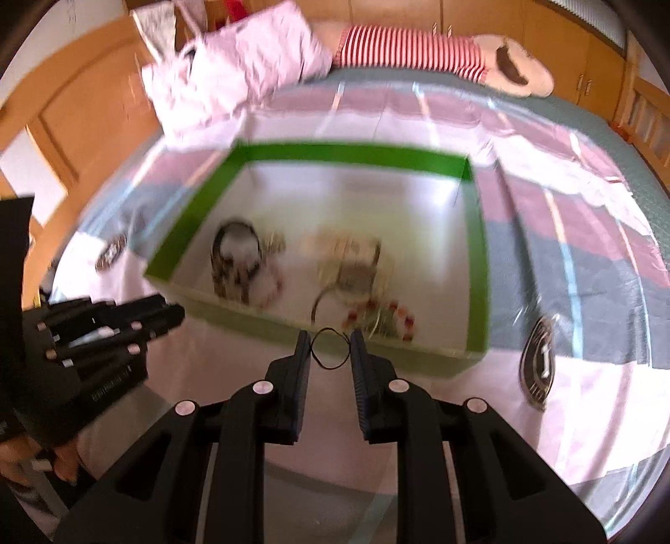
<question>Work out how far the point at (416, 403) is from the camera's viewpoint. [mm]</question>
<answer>69</answer>
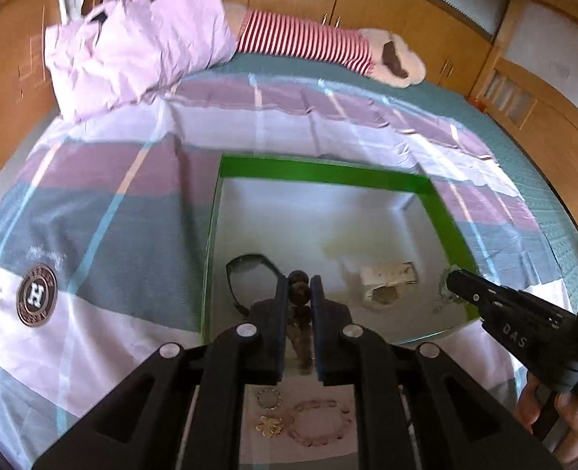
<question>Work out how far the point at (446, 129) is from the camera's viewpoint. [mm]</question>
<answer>608</answer>
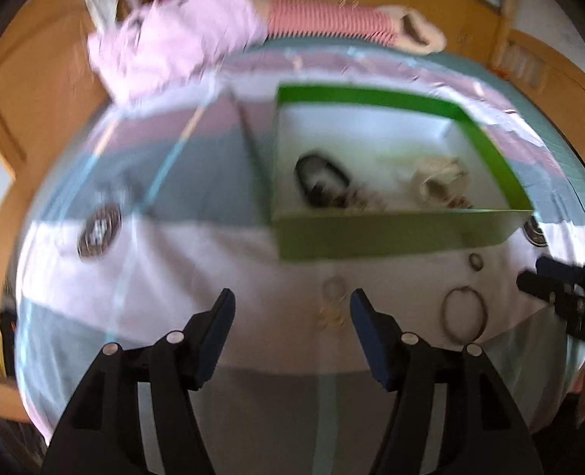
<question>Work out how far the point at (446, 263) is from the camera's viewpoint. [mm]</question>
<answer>200</answer>
